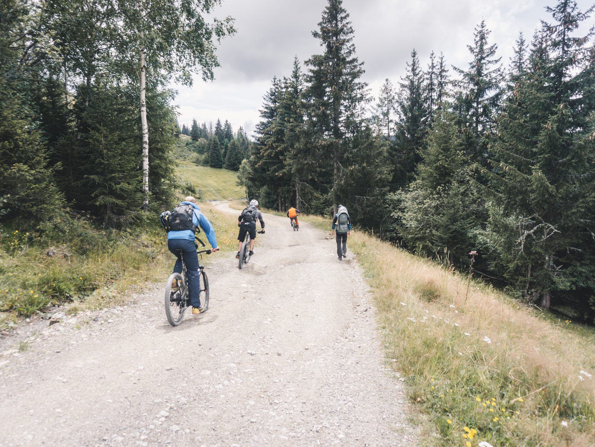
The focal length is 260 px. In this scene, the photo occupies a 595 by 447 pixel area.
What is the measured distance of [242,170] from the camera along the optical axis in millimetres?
51357

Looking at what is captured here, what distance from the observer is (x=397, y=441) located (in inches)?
109

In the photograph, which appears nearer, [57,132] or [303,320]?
[303,320]

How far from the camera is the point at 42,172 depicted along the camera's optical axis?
740 cm

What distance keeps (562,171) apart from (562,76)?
15.7 ft

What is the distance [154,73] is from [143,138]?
3.48 metres

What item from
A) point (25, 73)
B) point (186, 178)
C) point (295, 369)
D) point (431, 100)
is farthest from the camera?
point (431, 100)

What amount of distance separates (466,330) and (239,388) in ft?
14.6

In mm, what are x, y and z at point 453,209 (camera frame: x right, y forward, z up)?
(10580, 17201, 975)

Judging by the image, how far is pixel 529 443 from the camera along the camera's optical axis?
2709 millimetres

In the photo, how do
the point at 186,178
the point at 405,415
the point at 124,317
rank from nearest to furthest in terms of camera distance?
the point at 405,415
the point at 124,317
the point at 186,178

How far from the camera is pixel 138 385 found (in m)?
3.47

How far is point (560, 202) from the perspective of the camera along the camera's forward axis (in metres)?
12.3

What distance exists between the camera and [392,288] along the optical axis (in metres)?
7.15

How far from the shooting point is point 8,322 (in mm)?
4606

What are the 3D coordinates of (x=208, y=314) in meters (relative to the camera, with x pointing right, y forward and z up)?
(-1.96, 5.84, -2.01)

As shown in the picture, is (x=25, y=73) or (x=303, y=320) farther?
(x=25, y=73)

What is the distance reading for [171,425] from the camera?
286 centimetres

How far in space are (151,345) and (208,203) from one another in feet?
120

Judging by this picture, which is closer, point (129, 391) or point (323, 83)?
point (129, 391)

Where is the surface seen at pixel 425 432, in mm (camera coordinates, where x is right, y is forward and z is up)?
(1428, 2849, -2328)

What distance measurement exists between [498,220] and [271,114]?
89.3 feet

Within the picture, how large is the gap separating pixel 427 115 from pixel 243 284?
2650cm
